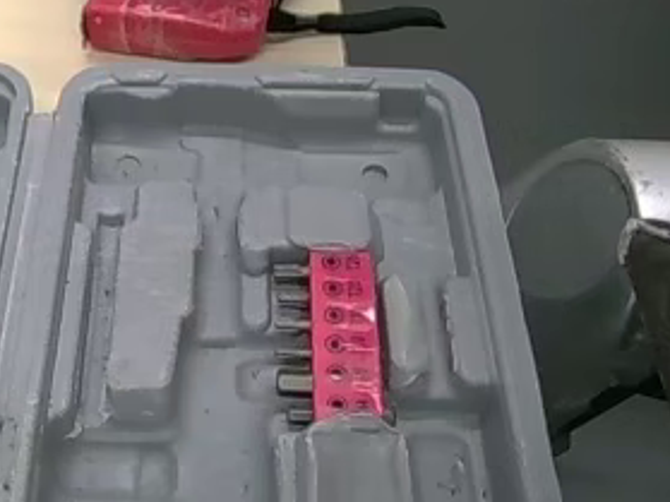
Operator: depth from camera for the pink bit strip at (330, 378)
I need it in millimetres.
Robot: Roughly 215 millimetres
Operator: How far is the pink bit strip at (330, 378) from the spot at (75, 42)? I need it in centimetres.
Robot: Roughly 15.0 centimetres
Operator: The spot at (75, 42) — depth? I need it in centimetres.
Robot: Roughly 29.5 centimetres
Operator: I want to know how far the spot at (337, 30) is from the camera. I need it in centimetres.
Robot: Roughly 30.0 centimetres
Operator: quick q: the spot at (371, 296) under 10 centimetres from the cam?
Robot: No
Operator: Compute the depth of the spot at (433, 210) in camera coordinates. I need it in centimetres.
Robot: Roughly 25.2 centimetres
